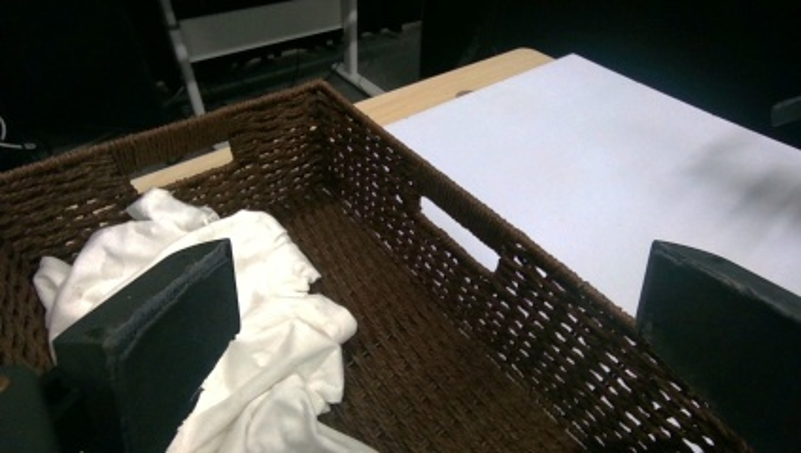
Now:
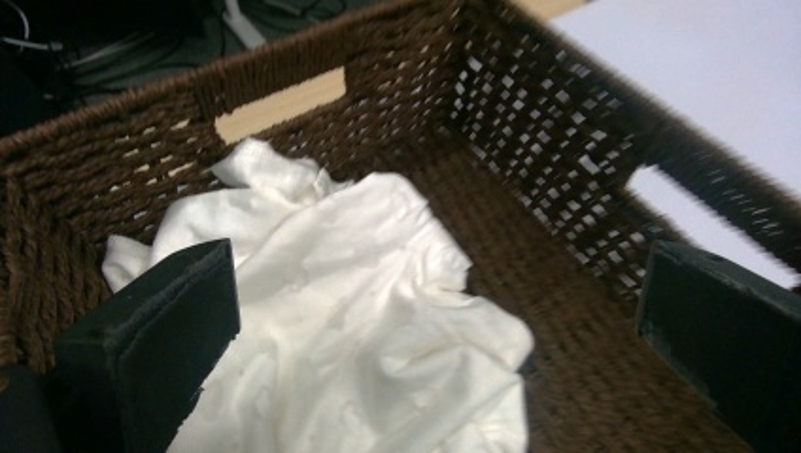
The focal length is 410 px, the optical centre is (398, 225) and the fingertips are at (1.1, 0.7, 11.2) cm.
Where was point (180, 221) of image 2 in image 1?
[97, 244]
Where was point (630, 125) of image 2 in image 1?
[405, 168]
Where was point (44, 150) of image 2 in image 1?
[2, 189]
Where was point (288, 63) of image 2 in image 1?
[182, 137]
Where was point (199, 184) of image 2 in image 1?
[116, 221]
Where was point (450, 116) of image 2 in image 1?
[327, 178]
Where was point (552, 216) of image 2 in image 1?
[393, 244]
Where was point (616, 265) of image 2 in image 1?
[429, 272]
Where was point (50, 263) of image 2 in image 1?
[4, 271]
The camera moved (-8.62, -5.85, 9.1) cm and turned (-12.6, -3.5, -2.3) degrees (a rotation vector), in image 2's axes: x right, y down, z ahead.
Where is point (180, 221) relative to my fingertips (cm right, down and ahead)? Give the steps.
In image 1: (97, 244)
Lens distortion: small
Corrected for the turn = (97, 244) rotated by (12.6, 3.5, 2.3) degrees = (131, 143)
Shift in y = 143 - 221 = -78 px
Pixels from centre = 143 - 225 = -82 px
Depth = (focal length * move down - pixels from centre * move ahead) / shift = (410 * (-5.85) - (-82) * 9.1) / (-78) = (-2398.5 - (-746.2)) / (-78) = -1652.3 / (-78) = 21.2 cm
Right of the camera = (x - centre x) * depth / focal length = (180 - 398) * 21.2 / 410 = -11.3 cm
Down from the camera = (y - centre y) * depth / focal length = (221 - 225) * 21.2 / 410 = -0.2 cm
From the fingertips = (right, down, depth) - fingertips = (-11.3, -0.2, 21.2) - (1.1, 0.7, 11.2) = (-12.4, -0.9, 10.0) cm
If I closed now, would that point be between the fingertips? no
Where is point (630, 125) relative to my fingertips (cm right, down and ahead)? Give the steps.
In image 1: (405, 168)
Lens distortion: small
Corrected for the turn = (405, 168) rotated by (12.6, 3.5, 2.3) degrees = (436, 72)
Shift in x = 436 - 630 = -194 px
Pixels from centre = 436 - 398 = 38 px
Depth = (focal length * move right - pixels from centre * move ahead) / shift = (410 * (-8.62) - 38 * 9.1) / (-194) = (-3534.2 - 345.8) / (-194) = -3880 / (-194) = 20.0 cm
Right of the camera = (x - centre x) * depth / focal length = (630 - 398) * 20.0 / 410 = 11.3 cm
Down from the camera = (y - centre y) * depth / focal length = (125 - 225) * 20.0 / 410 = -4.9 cm
From the fingertips = (right, down, depth) - fingertips = (11.3, -4.9, 20.0) - (1.1, 0.7, 11.2) = (10.2, -5.6, 8.8) cm
If I closed now, would that point be between the fingertips? no
